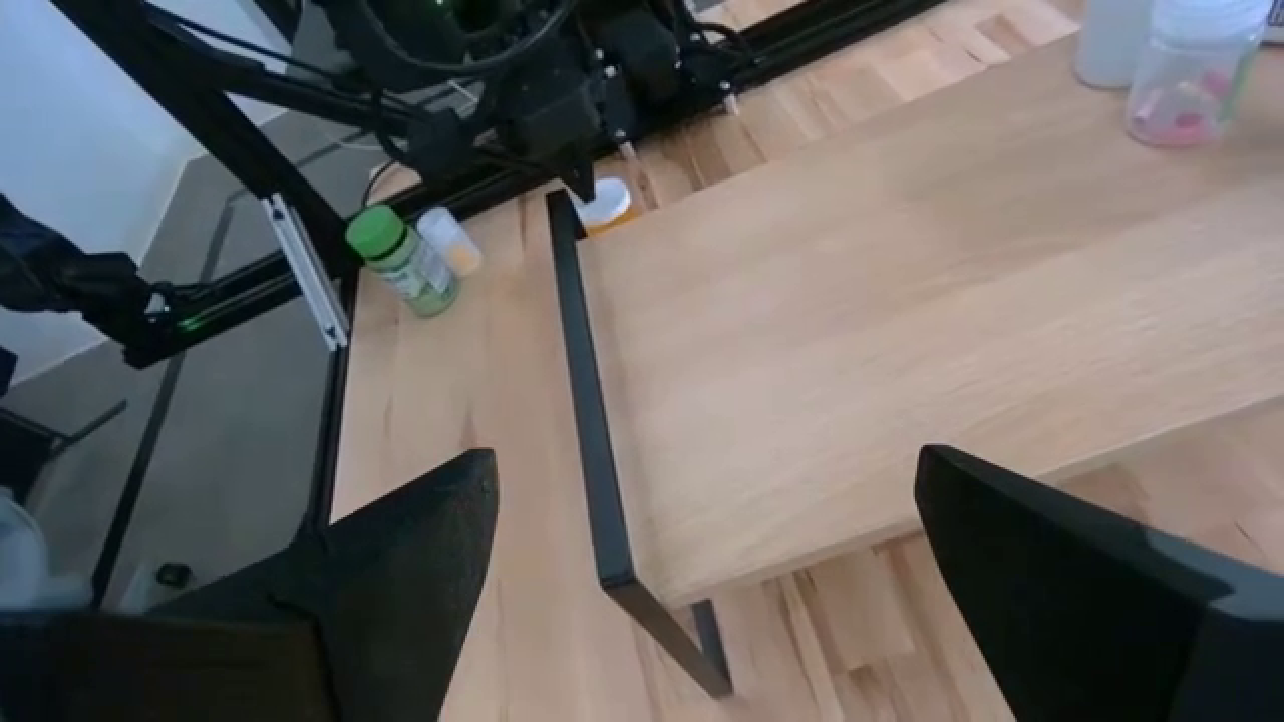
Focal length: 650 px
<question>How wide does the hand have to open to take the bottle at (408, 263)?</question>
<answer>roughly 4.8 cm</answer>
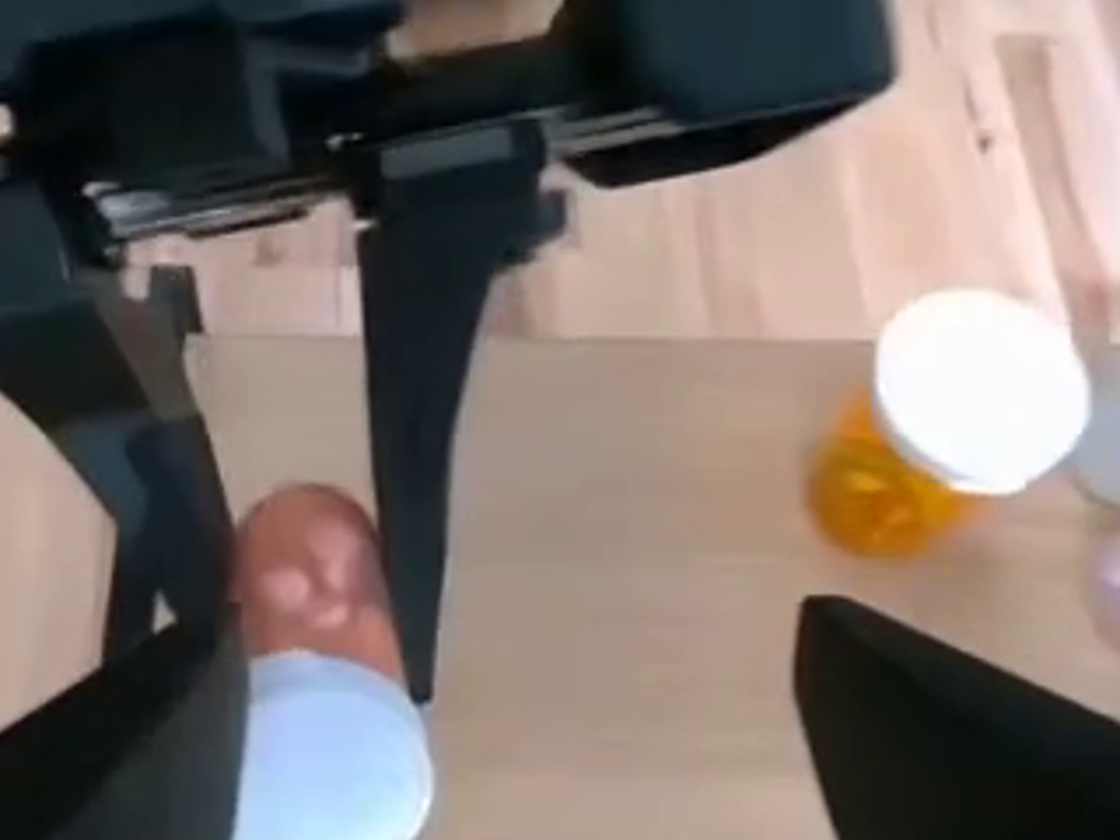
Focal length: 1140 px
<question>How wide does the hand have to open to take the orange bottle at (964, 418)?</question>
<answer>roughly 3.8 cm</answer>
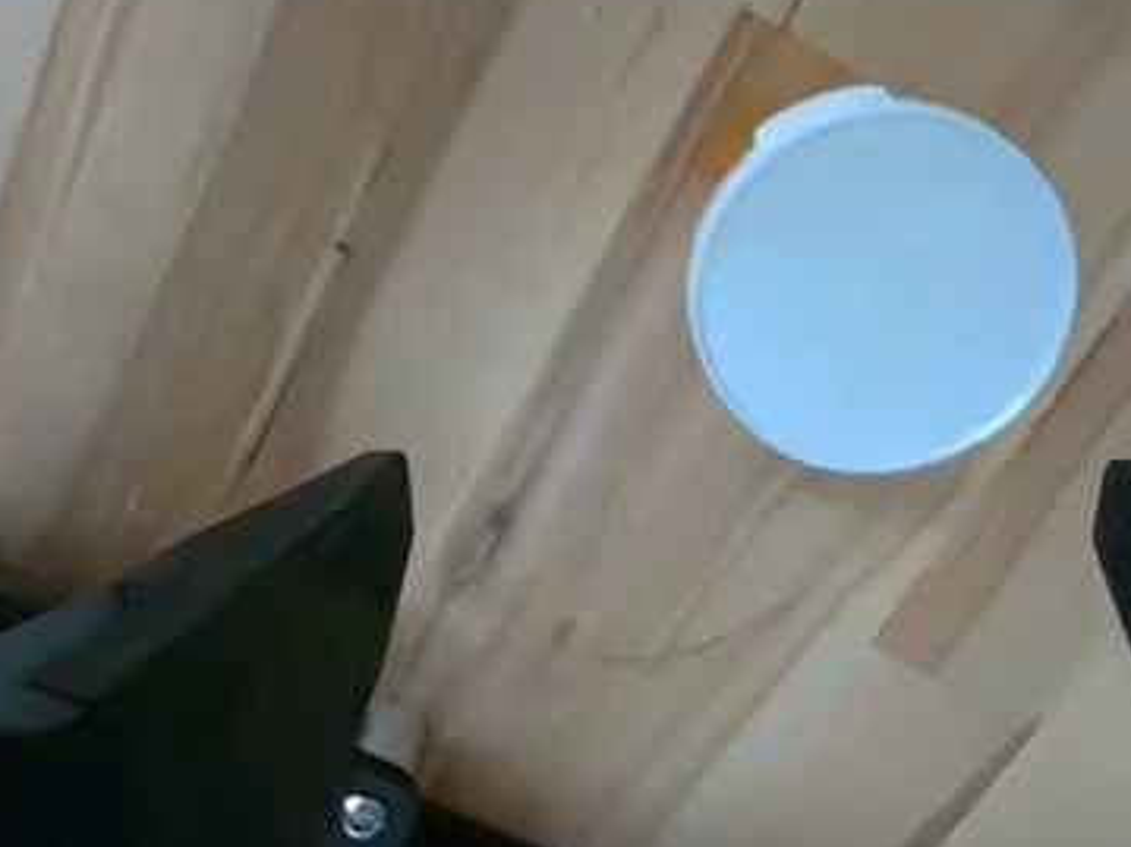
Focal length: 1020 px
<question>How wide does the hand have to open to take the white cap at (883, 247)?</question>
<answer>roughly 4.5 cm</answer>
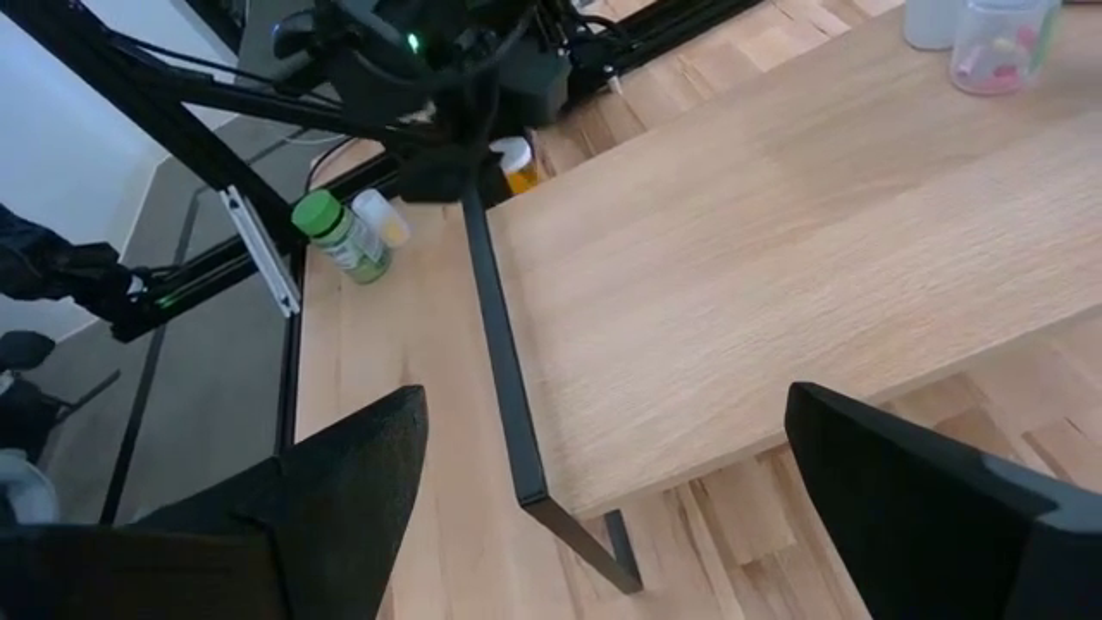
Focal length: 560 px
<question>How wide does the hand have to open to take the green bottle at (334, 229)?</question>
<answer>roughly 4.4 cm</answer>
